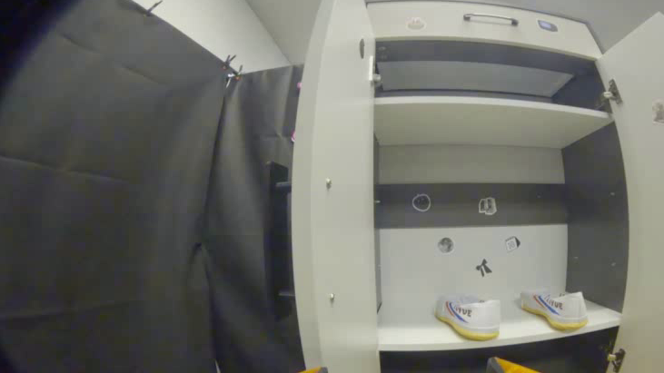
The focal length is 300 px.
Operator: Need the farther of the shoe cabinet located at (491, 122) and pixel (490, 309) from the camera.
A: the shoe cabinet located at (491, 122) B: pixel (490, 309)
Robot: A
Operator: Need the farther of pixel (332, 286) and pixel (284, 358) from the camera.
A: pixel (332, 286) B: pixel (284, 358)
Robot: B
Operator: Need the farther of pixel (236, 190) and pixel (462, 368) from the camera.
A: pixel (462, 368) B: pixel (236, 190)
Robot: B
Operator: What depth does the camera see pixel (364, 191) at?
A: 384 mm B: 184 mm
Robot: A
